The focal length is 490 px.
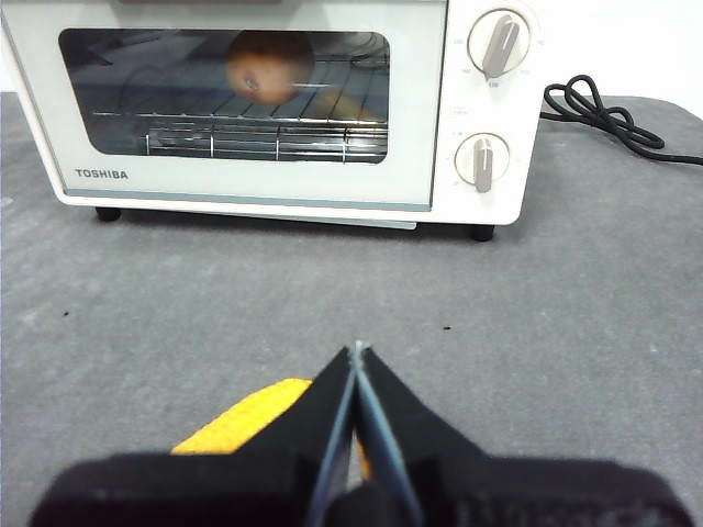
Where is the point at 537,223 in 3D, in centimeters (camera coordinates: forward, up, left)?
(42.6, 3.3, -15.2)

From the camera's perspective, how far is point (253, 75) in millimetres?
330

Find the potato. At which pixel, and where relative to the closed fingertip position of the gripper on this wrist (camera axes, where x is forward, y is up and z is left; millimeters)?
[268, 63], offset (191, 156, 60)

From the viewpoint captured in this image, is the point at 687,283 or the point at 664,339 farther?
the point at 687,283

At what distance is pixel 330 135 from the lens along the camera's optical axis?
348 mm

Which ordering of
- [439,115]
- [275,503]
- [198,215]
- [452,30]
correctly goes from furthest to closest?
[198,215]
[439,115]
[452,30]
[275,503]

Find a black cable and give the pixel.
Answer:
(599, 110)

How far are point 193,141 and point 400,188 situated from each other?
0.154 meters

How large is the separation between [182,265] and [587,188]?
379 millimetres

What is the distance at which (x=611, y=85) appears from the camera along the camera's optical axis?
0.737 m

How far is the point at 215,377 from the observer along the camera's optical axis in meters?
0.279

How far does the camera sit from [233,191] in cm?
37.9

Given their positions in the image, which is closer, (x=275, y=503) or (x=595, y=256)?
(x=275, y=503)

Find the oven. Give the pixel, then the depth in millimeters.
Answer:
(275,110), 343 millimeters

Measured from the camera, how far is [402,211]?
1.221ft

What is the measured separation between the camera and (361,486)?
0.105 metres

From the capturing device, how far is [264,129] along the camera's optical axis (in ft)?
1.152

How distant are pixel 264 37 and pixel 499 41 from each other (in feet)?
0.474

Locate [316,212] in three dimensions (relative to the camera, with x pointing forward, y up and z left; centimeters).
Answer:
(37.9, 3.8, 3.3)

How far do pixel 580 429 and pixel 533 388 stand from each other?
3.1cm
